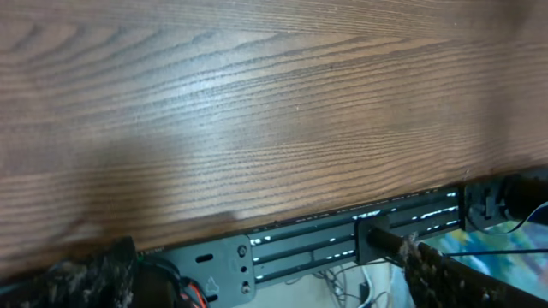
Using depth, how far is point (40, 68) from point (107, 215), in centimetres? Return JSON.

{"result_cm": 13.4}

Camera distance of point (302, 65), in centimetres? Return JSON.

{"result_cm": 30.9}

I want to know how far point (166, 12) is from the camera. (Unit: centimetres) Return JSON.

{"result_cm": 25.7}

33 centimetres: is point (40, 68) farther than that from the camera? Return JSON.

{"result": false}

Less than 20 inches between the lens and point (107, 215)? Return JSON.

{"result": true}

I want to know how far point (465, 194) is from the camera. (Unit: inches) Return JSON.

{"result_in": 14.9}

